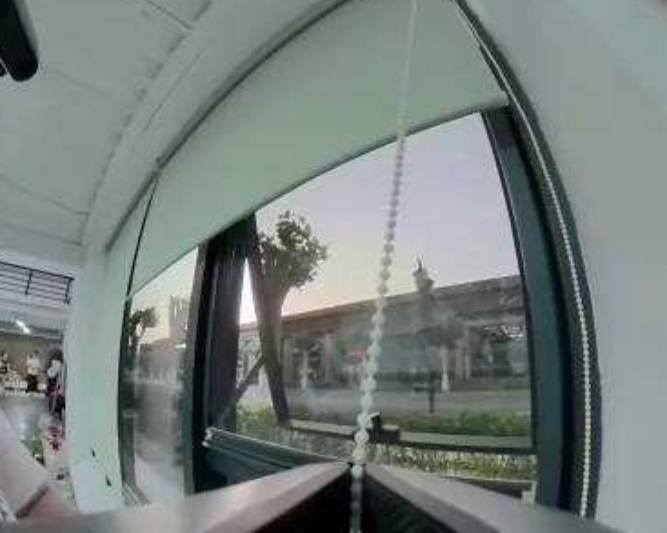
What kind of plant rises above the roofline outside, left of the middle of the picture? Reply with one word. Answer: Tree
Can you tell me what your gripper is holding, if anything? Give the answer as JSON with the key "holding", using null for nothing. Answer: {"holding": null}
Quick one: depth of the point at 209,233? Answer in a sentence. Answer: The estimated depth of the point at 209,233 from the camera is 77.5 centimetres.
What's the distance to the roller blind seen at 317,110 from the camera position? Answer in a sentence. Answer: The z-distance from the camera to the roller blind seen at 317,110 is 63.7 centimetres.
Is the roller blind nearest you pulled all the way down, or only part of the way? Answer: It is only pulled part of the way down.
depth from camera for the point at 106,279
Answer in a sentence. Answer: In camera coordinates, the point at 106,279 has a depth of 207.7 centimetres.
For this image, determine the depth of the point at 486,464. Answer in a sentence. Answer: The camera sees the point at 486,464 at a depth of 28.2 centimetres.
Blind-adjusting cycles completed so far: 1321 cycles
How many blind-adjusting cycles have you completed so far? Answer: I have completed 1321 cycles so far.
